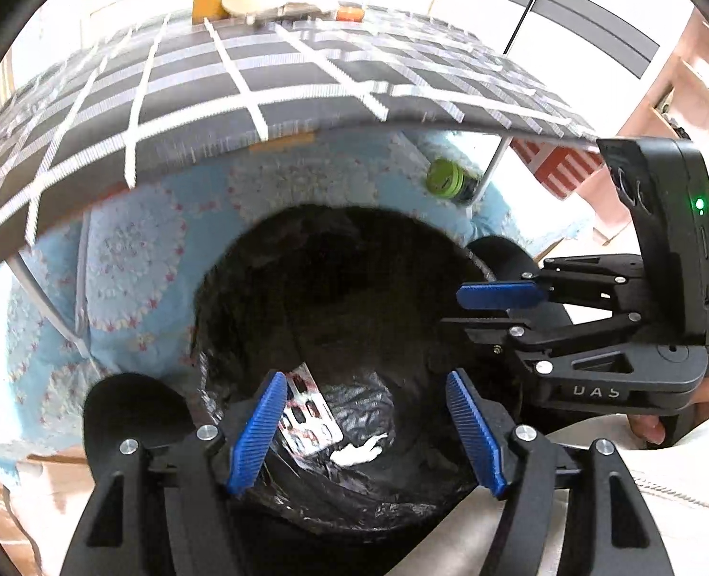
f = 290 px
Question: From where this photo was taken, how far away is point (225, 317)?
A. 25.0 cm
B. 17.2 cm
C. 8.2 cm
D. 11.9 cm
Answer: B

Question: How far is point (600, 217) from me, looking through this camera?
A. 25.4 cm
B. 80.5 cm
C. 45.3 cm
D. 143.3 cm
Answer: D

Question: Distance between point (600, 217) and point (210, 87) please
A. 140.4 cm
B. 355.9 cm
C. 223.5 cm
Answer: C

Question: For this image, determine the depth of point (475, 86).
A. 4.8 cm
B. 16.2 cm
C. 8.8 cm
Answer: B

Question: In this picture, how far from the camera is point (216, 89)?
A. 9.6 cm
B. 1.3 cm
C. 2.6 cm
D. 5.0 cm
Answer: A

